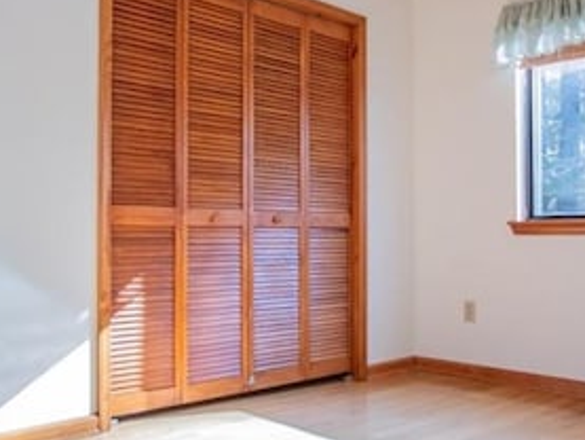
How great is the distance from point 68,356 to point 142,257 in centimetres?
52

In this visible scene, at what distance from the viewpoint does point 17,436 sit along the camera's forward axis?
8.32ft

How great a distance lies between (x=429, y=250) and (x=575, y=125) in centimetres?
109

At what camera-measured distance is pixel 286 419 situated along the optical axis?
294cm

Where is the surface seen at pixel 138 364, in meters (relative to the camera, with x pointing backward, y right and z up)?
(-2.94, -0.66, -0.63)

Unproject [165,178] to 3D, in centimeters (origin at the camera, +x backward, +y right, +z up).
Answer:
(-305, -56, 18)

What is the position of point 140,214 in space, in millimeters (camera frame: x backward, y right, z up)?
(-2960, -654, 21)

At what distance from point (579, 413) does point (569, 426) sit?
0.25 metres

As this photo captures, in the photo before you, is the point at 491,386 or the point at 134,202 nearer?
the point at 134,202

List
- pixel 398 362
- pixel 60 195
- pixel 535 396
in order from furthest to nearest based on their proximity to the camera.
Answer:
pixel 398 362
pixel 535 396
pixel 60 195

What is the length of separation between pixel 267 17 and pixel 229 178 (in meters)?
0.86

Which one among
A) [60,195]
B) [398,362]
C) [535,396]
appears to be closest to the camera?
[60,195]

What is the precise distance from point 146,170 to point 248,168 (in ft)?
1.79

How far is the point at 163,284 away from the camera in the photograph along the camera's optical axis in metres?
3.04

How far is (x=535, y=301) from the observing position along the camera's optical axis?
347 centimetres

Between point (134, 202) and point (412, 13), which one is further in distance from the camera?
point (412, 13)

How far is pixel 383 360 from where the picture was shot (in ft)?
12.7

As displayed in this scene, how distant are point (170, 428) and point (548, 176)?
7.44ft

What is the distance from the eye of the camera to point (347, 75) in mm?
3837

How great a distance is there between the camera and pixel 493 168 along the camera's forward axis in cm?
366

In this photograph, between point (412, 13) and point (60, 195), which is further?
point (412, 13)

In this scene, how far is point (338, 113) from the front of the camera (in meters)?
3.79

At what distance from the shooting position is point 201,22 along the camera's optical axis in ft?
10.4
